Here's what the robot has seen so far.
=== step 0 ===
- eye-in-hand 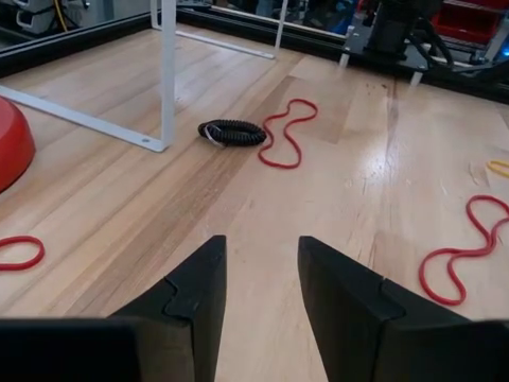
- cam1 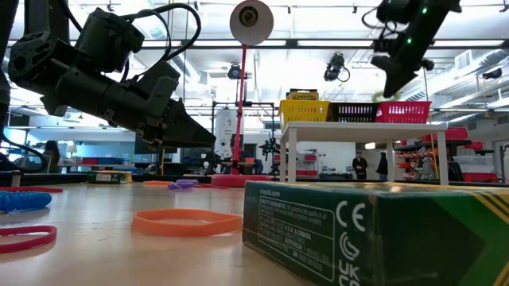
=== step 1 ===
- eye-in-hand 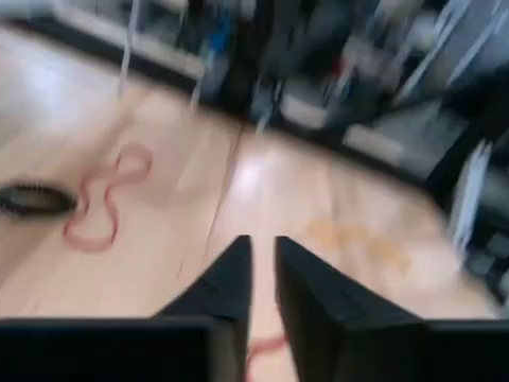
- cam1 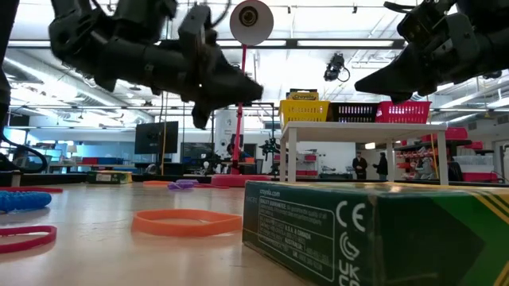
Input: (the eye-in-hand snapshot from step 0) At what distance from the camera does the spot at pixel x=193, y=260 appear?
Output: The depth is 0.086 metres.
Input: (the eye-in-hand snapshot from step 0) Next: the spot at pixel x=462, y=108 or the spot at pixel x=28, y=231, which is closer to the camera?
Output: The spot at pixel x=28, y=231 is the nearer one.
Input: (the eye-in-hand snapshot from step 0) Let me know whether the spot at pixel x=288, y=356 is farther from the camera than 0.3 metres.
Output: No
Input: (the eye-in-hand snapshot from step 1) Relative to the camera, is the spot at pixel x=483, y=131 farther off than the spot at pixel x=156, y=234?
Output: Yes
